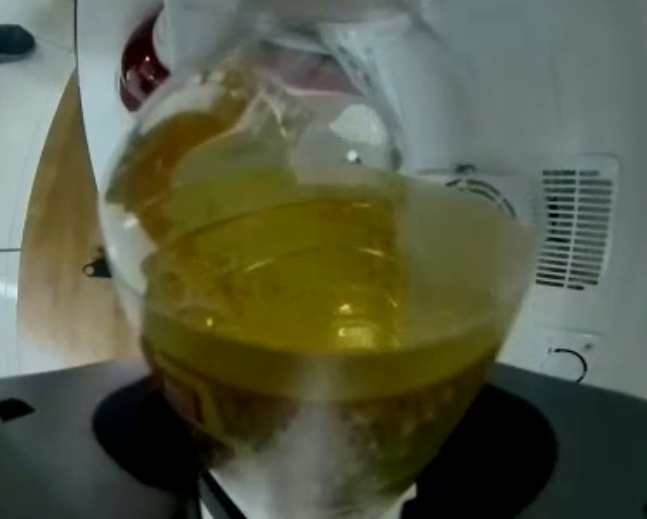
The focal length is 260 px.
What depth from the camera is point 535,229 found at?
164 millimetres

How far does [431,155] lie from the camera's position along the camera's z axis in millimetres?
196

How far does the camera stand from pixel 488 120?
0.153 meters

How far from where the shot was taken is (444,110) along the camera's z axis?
0.170m

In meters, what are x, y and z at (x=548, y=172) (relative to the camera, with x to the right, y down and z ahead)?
(0.158, -0.054, 0.141)

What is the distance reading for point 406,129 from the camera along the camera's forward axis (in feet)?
0.651

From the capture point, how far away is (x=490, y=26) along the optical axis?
0.116m

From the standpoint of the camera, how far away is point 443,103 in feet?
0.551

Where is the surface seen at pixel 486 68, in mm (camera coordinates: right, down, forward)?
(117, -130, 134)

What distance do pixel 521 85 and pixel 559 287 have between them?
15.5 cm

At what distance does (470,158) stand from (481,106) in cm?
4.0

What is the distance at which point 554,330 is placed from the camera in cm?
18.0

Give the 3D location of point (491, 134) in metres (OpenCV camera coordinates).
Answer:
(0.124, -0.087, 0.156)

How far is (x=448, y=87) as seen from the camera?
0.159m
